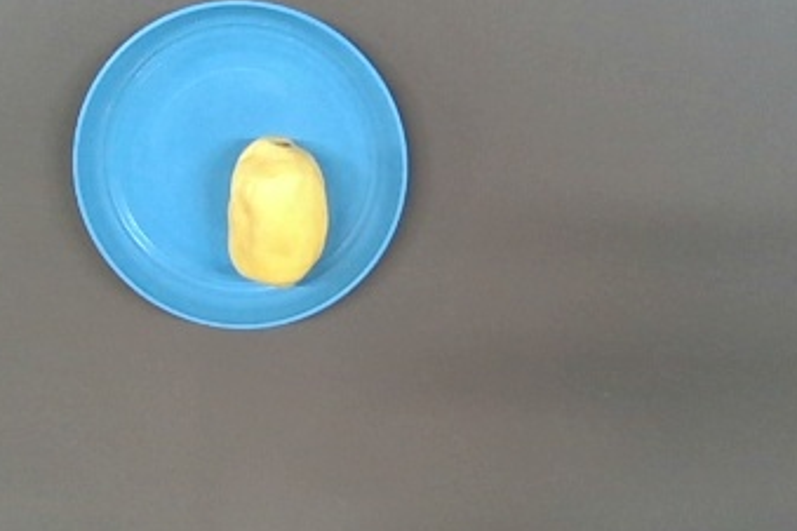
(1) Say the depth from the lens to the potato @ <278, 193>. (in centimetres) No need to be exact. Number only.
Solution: 52
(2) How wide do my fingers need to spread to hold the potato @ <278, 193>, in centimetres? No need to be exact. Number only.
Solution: 6
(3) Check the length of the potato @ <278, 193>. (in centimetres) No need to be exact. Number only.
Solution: 9
